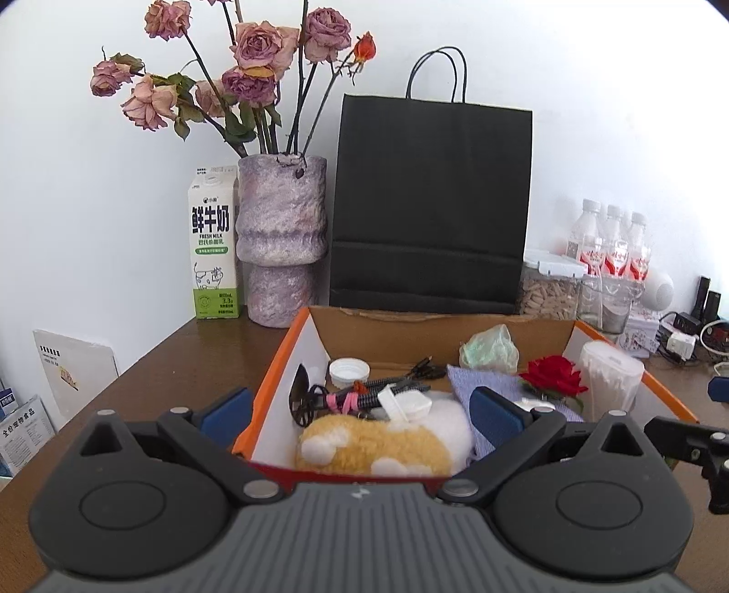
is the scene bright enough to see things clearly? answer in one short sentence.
yes, it's brightly lit and most things look clear.
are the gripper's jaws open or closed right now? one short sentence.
the gripper is open, with a gap between its jaws.
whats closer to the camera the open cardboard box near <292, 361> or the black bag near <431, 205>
That's the open cardboard box.
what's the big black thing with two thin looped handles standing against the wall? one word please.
bag
